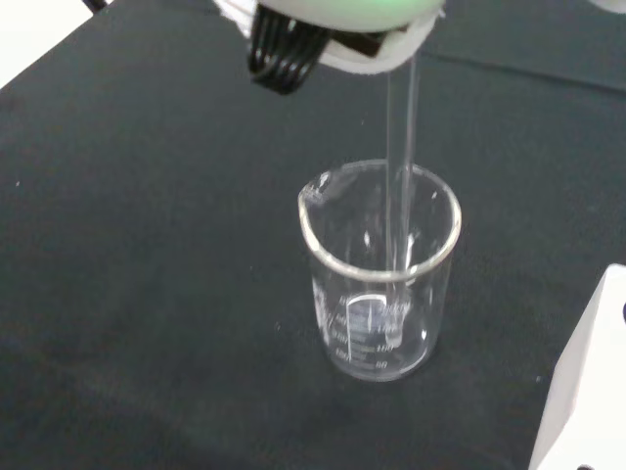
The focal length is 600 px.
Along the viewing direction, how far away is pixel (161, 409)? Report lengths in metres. 0.307
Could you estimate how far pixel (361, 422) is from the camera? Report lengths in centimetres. 29.6
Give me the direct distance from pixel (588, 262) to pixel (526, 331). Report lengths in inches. 2.5
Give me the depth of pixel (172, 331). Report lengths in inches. 13.3
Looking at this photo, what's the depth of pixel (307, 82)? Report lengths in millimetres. 480
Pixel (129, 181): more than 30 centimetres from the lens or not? yes
